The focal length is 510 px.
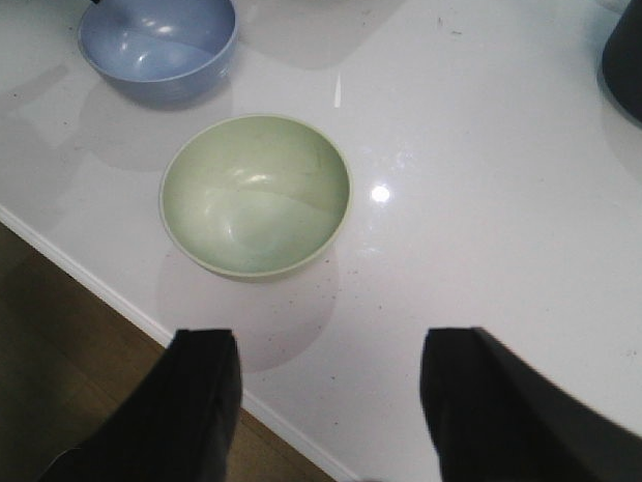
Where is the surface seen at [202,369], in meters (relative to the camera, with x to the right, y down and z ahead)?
(-0.023, 0.025, 0.099)

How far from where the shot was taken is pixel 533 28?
0.51 m

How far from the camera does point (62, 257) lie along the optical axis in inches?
15.49

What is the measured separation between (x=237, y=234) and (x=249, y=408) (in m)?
0.12

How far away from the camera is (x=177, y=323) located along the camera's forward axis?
36.7 centimetres

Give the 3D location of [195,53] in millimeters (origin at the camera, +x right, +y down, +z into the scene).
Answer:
(-120, -179, 486)

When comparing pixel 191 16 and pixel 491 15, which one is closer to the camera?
pixel 191 16

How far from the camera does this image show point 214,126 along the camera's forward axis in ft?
1.21

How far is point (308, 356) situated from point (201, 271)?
0.10 metres

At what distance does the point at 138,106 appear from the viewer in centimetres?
46.1

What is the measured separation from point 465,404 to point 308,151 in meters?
0.31

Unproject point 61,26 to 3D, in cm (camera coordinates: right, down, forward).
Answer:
(-25.9, -21.4, 50.8)

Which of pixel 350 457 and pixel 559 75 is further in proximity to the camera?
pixel 559 75

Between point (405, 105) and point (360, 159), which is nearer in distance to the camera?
point (360, 159)

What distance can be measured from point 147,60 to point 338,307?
30.5cm

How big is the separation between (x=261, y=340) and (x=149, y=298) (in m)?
0.09

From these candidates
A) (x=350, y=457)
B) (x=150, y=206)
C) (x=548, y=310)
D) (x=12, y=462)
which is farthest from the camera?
(x=12, y=462)

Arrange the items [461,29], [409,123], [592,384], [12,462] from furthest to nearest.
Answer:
[12,462]
[461,29]
[409,123]
[592,384]

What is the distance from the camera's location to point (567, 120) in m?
0.46

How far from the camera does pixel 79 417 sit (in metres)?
1.05

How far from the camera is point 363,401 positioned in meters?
0.34

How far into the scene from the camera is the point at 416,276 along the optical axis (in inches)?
15.20

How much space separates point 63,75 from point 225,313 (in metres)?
0.29
